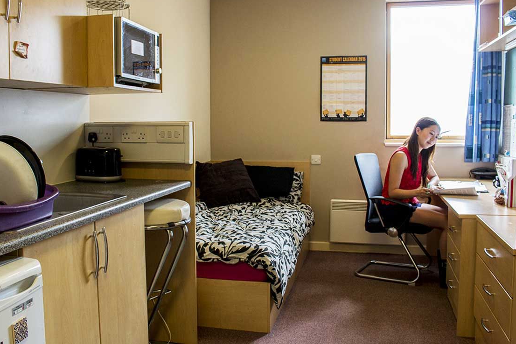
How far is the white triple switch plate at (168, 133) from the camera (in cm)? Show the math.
Opposite edges: (156, 134), (184, 134)
True size ~ 14.7 cm
Size in pixels = 184 - 156 = 28 px
Focal length ~ 480 px
Depth = focal length * true size / size in pixels = 480 * 14.7 / 28 = 252.0 cm
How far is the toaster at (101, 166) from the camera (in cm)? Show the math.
Opposite edges: (75, 165), (122, 165)
True size ~ 23.9 cm
Size in pixels = 122 - 75 = 47 px
Depth = focal length * true size / size in pixels = 480 * 23.9 / 47 = 244.1 cm
